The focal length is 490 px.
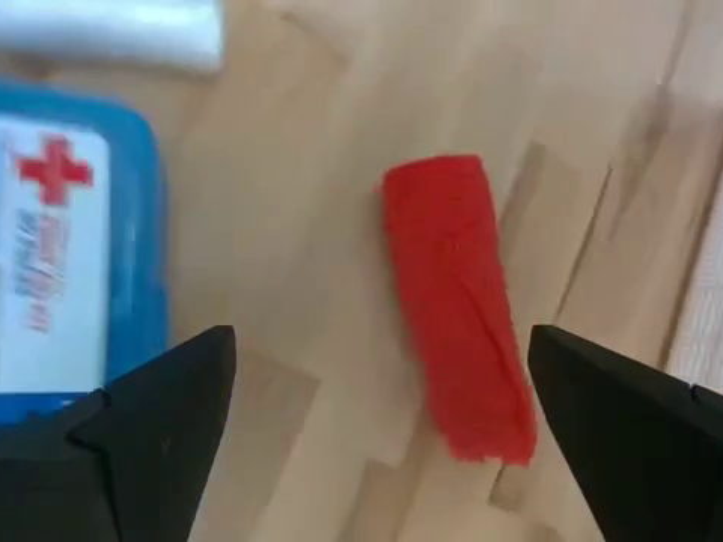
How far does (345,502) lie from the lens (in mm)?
188

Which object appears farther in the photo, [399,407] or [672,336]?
[672,336]

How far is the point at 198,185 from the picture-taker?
6.97 inches

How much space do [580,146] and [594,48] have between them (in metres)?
0.049

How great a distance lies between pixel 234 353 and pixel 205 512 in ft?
0.325

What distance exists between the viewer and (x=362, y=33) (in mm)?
199

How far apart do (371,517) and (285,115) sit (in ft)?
0.525

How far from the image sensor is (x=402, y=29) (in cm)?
20.5

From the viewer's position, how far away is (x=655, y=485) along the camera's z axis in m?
0.072

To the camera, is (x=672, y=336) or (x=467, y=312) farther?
(x=672, y=336)

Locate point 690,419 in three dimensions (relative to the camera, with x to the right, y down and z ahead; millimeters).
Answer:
(44, 20, 66)

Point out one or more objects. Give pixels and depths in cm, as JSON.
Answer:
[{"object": "red packet", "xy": [457, 351], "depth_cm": 18.4}, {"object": "flat box", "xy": [0, 258], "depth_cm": 12.1}]

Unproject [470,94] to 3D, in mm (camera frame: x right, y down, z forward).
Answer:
(47, -77, 214)

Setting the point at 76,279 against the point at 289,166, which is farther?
the point at 289,166

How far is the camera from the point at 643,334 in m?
0.236

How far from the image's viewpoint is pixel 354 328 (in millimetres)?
193

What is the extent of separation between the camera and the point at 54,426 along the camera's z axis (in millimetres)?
61

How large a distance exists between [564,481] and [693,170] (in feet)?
0.548
